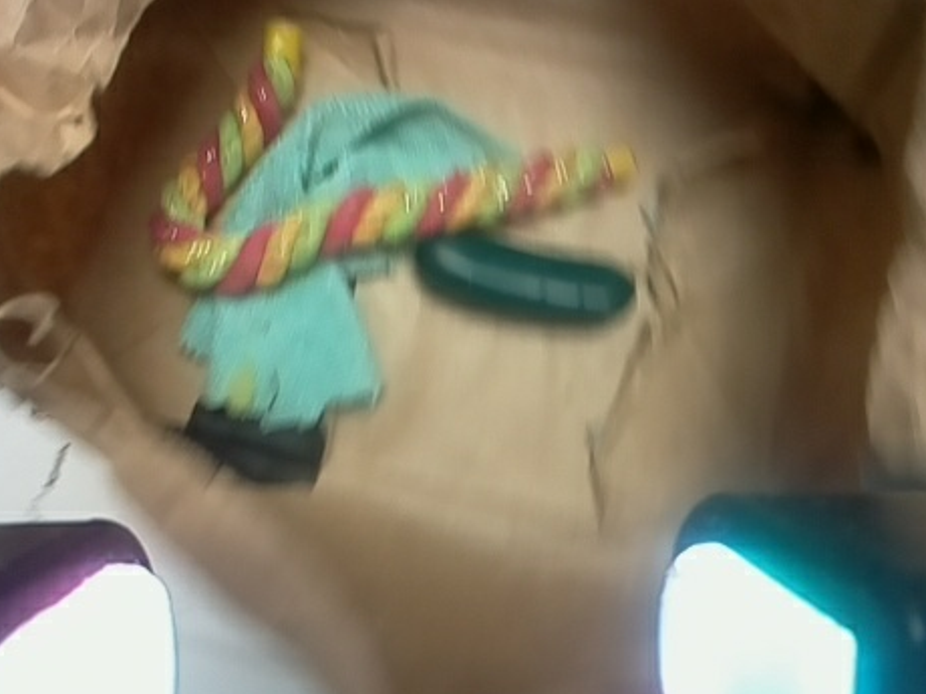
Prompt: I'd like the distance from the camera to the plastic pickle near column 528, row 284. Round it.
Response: Depth: 23 cm.

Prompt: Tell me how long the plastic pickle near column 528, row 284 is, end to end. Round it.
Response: close to 8 cm

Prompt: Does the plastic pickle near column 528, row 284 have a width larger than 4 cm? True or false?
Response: false

